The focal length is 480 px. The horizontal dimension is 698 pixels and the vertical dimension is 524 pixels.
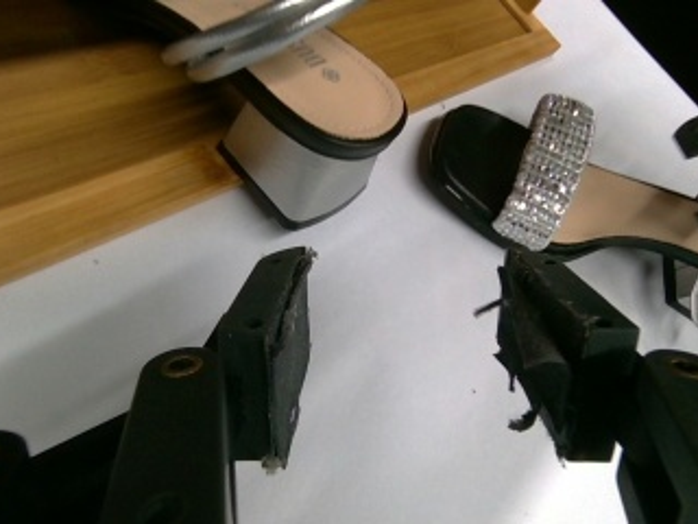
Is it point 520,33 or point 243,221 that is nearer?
point 243,221

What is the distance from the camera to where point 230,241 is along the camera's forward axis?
19.4 centimetres

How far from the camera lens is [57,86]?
0.190 m

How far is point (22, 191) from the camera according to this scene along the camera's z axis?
16.7 centimetres

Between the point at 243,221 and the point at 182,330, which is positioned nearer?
the point at 182,330

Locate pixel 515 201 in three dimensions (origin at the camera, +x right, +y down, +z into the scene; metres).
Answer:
(0.083, -0.030, 0.232)

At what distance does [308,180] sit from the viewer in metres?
0.177

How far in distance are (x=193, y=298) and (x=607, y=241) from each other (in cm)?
22.4

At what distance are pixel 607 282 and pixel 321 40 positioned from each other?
21.8 cm

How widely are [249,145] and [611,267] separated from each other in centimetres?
23.4

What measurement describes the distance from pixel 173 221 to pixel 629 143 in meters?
0.354

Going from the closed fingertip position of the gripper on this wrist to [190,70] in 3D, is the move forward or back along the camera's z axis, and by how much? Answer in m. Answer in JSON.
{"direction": "forward", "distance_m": 0.025}

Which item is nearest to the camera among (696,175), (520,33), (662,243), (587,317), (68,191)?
(587,317)

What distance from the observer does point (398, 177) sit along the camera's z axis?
247mm

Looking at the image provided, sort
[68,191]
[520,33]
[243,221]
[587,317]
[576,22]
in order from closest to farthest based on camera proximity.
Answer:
1. [587,317]
2. [68,191]
3. [243,221]
4. [520,33]
5. [576,22]

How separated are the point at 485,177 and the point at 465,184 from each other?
15mm

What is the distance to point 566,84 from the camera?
0.366 m

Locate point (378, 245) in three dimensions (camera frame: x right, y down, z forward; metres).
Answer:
(0.014, -0.008, 0.224)

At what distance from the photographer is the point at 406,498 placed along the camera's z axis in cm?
17.8

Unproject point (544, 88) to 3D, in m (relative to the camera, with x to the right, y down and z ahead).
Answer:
(0.147, -0.130, 0.349)

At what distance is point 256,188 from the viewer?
193mm

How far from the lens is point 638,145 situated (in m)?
0.374

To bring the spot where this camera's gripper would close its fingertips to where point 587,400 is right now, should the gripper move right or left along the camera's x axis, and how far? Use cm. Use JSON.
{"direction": "right", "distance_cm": 2.4}

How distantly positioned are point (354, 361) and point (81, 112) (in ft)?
0.479

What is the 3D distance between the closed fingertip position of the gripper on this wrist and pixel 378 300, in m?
0.098

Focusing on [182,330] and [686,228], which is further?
[686,228]

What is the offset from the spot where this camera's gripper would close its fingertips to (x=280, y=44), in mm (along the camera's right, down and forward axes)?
(-31, -63, 8)
